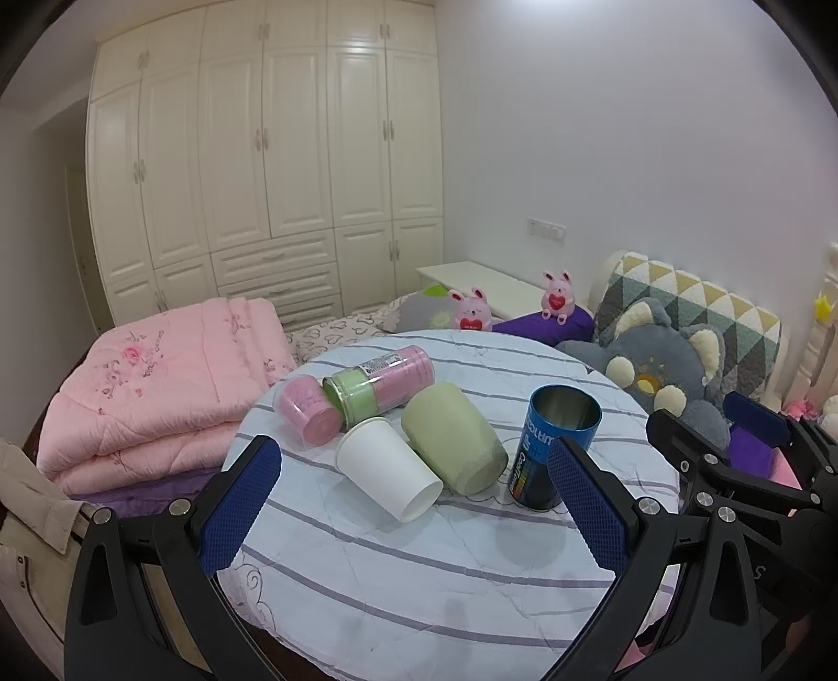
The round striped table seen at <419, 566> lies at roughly 22.5 cm from the camera.
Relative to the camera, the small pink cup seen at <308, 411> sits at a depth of 34.3 cm.
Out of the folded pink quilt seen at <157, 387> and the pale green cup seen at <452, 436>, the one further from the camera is the folded pink quilt.
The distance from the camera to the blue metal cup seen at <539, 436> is 23.8 cm.
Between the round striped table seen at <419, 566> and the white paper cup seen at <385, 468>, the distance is 9.3 cm.
